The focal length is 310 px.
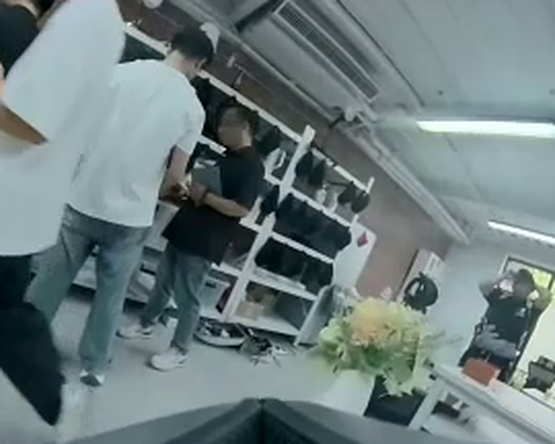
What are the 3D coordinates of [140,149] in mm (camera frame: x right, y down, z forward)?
(-542, -300, 1159)

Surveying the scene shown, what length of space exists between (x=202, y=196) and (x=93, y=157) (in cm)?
62.8

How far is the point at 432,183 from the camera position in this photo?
181.72 inches

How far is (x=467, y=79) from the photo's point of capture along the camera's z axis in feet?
7.746

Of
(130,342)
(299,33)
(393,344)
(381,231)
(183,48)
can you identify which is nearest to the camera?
(393,344)

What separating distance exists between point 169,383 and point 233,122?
1.555 m

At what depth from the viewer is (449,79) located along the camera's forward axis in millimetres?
2491

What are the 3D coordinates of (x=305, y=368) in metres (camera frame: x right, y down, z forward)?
(0.268, 1.336, 2.636)

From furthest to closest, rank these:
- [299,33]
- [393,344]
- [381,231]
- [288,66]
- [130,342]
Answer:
[381,231]
[288,66]
[299,33]
[130,342]
[393,344]

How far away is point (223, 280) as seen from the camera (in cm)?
252.7

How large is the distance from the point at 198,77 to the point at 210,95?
0.156 m

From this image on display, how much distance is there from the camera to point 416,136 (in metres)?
3.696

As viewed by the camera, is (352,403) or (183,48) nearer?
(352,403)

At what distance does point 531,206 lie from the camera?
3.478 meters

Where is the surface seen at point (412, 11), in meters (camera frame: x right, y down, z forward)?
(0.998, -1.548, 1.981)

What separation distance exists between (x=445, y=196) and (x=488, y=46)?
9.285 ft

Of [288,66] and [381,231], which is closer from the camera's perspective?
[288,66]

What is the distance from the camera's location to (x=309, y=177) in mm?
2814

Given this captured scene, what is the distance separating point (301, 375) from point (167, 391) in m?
1.353

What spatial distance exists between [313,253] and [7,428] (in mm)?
2645

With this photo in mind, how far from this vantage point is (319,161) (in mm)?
2816

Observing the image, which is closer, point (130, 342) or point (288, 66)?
point (130, 342)

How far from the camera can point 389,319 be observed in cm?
39.2
